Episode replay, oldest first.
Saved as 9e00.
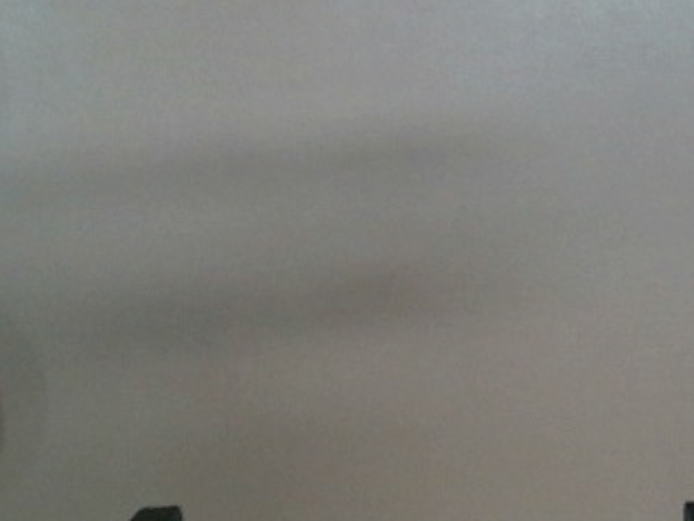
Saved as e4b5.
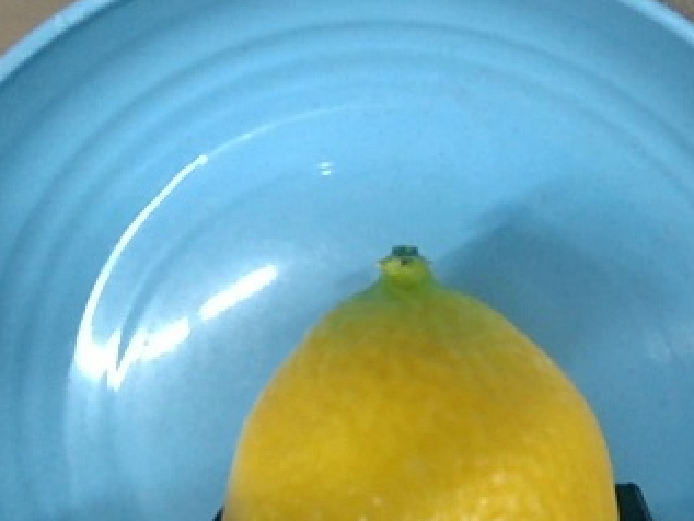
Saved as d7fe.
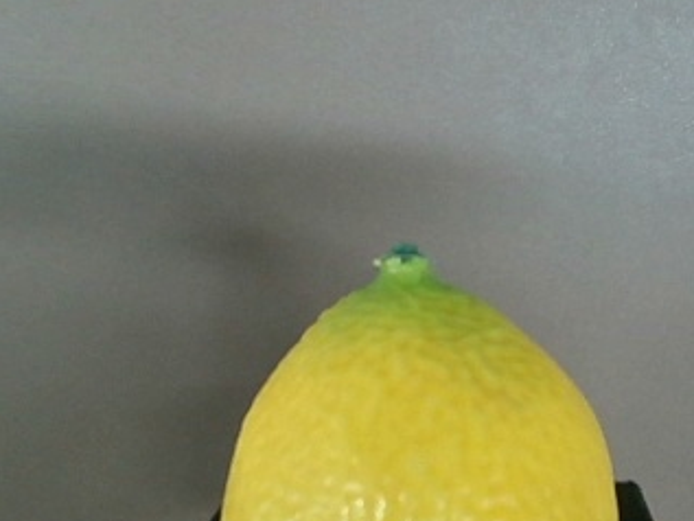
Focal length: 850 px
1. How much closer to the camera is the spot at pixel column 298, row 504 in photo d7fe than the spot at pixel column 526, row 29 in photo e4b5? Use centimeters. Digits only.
2.5
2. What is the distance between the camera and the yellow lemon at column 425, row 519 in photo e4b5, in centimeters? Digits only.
11.2
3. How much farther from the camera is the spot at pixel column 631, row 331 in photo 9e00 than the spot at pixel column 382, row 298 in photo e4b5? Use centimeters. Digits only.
45.6
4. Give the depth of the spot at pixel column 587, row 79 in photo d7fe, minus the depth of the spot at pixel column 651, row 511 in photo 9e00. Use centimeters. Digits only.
-38.0
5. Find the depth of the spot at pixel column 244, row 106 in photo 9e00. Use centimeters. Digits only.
60.6
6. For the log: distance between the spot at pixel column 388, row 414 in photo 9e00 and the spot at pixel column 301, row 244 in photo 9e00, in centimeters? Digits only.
14.4
